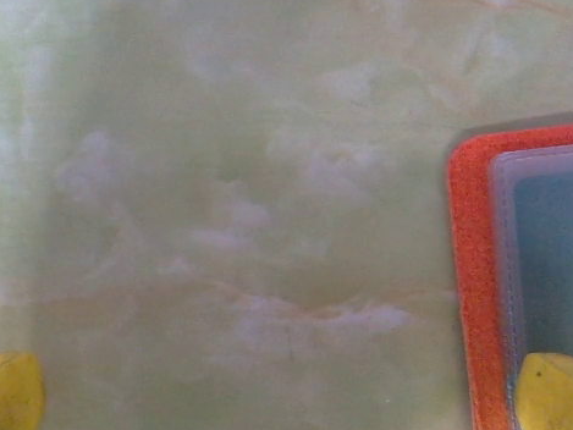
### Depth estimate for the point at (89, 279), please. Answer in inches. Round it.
4in.

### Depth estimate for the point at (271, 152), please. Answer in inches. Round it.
4in.

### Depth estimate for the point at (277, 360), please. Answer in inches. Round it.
4in.

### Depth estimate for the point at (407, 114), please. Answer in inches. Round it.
4in.

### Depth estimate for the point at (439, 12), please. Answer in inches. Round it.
4in.

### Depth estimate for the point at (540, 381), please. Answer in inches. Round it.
4in.

